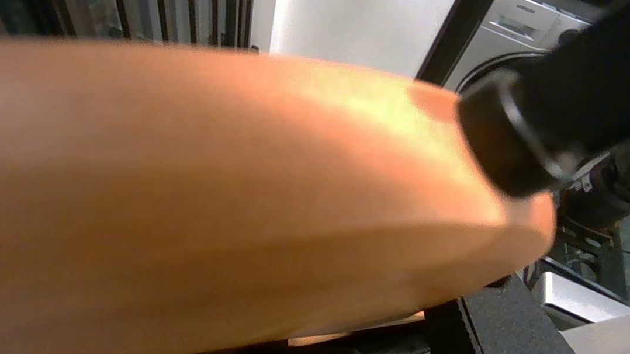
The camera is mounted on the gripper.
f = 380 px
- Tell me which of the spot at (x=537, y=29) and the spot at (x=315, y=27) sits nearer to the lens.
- The spot at (x=537, y=29).
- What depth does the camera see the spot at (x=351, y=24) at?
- 1.41 meters.
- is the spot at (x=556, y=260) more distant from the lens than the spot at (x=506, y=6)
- No.
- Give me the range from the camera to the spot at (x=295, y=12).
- 1.43 meters.
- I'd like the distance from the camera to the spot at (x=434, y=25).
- 1.32 meters.
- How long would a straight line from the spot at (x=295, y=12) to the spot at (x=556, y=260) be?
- 1.22 meters.
